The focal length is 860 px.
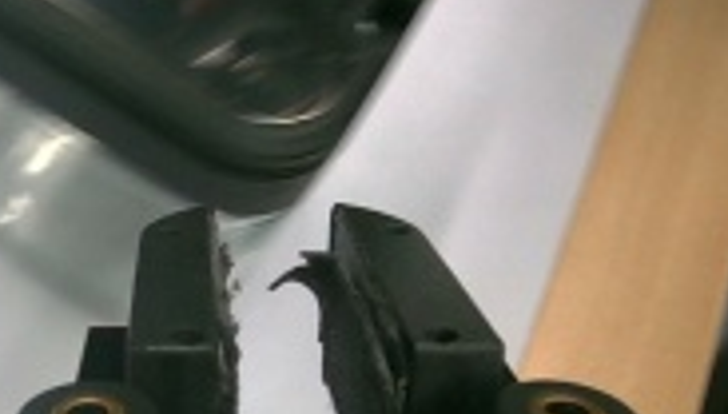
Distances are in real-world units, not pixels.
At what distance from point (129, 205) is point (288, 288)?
4.6 cm

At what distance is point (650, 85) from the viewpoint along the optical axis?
12.49 inches

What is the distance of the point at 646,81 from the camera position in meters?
0.317

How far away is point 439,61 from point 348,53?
5.31 inches

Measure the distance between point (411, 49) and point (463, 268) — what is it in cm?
7.4

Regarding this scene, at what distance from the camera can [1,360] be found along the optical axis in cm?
18.2

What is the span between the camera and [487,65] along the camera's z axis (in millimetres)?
287

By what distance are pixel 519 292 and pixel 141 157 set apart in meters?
0.138

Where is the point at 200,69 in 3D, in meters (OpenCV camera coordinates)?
(-0.026, -0.022, 0.136)

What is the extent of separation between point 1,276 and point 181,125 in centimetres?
8.6

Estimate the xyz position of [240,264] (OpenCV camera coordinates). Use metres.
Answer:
(-0.032, 0.015, 0.219)

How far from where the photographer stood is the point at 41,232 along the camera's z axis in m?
0.200

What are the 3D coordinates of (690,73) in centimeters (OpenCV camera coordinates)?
(11.0, -4.5, 32.9)

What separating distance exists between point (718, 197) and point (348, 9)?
0.632ft

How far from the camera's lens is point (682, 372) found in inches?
10.41

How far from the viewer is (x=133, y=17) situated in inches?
5.29

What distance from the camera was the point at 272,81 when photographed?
0.140 m

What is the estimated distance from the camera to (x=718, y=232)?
297 mm
